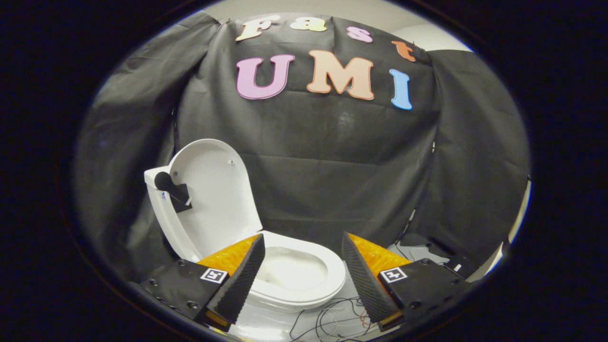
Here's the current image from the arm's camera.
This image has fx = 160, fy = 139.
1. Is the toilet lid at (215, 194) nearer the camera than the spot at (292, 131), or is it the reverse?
The toilet lid at (215, 194)
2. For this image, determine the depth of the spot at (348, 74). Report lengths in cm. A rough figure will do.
57 centimeters
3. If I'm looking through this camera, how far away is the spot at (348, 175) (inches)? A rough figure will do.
31 inches
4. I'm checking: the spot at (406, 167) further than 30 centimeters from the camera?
Yes
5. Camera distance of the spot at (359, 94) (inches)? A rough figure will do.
24 inches
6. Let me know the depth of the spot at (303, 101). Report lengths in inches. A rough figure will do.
25 inches
